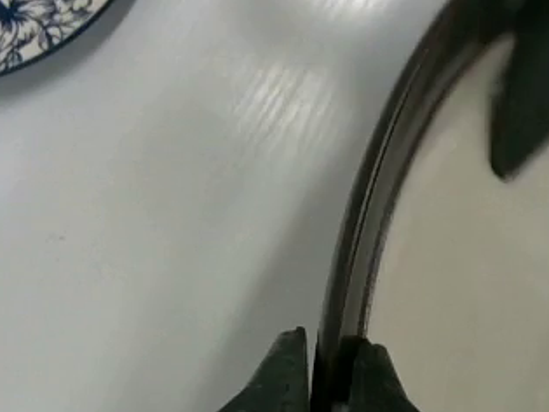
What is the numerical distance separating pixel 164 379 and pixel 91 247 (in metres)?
0.073

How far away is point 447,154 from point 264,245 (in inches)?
7.33

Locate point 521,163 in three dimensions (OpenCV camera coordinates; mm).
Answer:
(66, -12, 177)

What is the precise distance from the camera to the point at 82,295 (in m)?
0.339

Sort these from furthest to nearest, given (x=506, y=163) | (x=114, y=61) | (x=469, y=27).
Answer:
1. (x=114, y=61)
2. (x=506, y=163)
3. (x=469, y=27)

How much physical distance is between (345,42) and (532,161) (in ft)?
0.567

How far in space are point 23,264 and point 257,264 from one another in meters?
0.108

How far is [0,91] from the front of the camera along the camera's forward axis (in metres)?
0.335

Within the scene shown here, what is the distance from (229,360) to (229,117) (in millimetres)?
118

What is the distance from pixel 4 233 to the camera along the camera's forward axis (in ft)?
1.105

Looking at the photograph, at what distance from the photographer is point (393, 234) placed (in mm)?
160

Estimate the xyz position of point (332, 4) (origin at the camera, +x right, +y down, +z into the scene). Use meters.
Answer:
(0.029, -0.097, 0.339)

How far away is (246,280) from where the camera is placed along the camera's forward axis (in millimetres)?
341

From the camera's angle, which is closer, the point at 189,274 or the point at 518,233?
the point at 518,233

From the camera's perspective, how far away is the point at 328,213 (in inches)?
13.44

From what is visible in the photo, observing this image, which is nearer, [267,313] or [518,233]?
[518,233]

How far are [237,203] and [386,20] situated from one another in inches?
4.54

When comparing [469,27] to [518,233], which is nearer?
[469,27]

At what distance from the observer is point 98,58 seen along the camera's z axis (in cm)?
33.7

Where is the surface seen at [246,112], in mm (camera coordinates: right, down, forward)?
(-12, -44, 339)

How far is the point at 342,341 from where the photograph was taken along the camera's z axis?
132mm

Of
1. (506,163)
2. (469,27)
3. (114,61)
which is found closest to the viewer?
(469,27)

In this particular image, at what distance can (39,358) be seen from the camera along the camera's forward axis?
339mm
